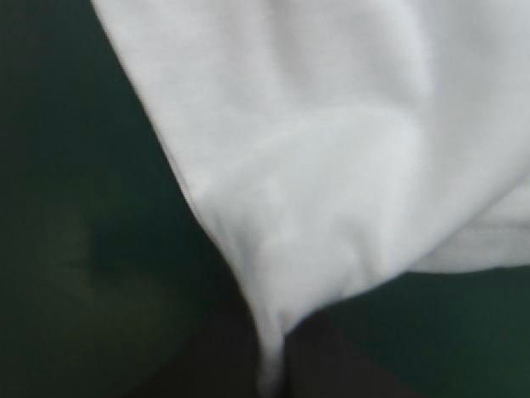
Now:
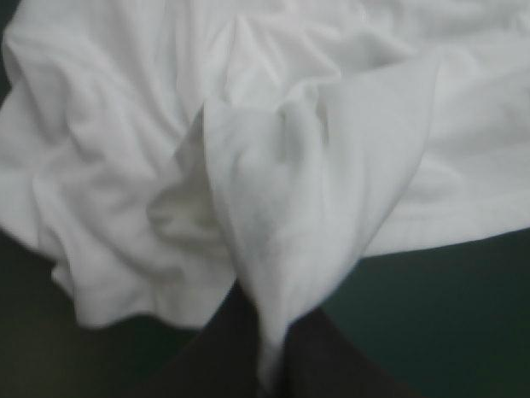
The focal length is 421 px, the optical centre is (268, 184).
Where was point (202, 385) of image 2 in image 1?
on the gripper
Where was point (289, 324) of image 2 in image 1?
on the gripper
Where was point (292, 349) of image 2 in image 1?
on the gripper
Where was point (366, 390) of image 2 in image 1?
on the gripper
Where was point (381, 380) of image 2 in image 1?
on the gripper
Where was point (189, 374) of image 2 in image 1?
on the gripper
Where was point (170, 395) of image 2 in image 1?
on the gripper
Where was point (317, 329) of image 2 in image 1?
on the gripper
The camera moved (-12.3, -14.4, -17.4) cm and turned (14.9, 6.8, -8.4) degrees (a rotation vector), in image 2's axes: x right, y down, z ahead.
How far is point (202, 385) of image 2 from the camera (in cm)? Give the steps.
In image 1: it moves with the camera, so can't triangulate
Depth ≈ 6.4 cm
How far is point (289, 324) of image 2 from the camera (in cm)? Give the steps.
In image 1: it moves with the camera, so can't triangulate
Depth ≈ 8.5 cm
